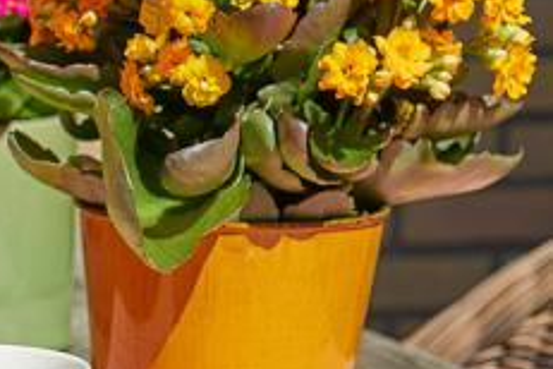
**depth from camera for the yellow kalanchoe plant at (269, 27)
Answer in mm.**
Estimated at 1463 mm.

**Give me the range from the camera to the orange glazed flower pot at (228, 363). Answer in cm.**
Approximately 153.3 cm.

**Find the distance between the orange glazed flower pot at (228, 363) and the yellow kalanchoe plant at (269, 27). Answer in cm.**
The distance is about 15.8 cm.

